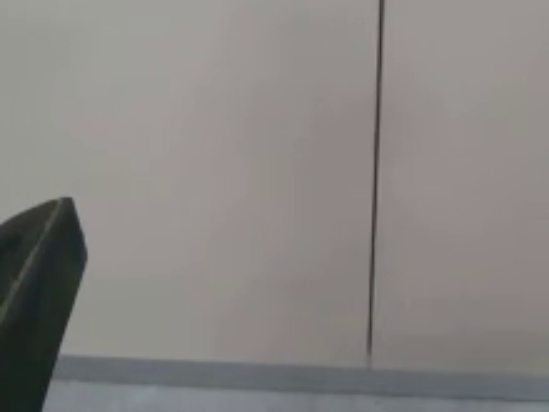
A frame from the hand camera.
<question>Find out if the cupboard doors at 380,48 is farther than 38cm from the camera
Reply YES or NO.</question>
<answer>YES</answer>
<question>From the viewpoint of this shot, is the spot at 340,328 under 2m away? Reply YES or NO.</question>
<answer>YES</answer>
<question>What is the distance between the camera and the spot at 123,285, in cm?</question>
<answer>75.7</answer>
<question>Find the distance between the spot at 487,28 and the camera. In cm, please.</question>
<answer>54.9</answer>
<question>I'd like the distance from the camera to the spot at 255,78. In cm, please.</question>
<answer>59.3</answer>
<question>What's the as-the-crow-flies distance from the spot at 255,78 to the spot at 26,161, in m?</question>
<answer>0.204</answer>
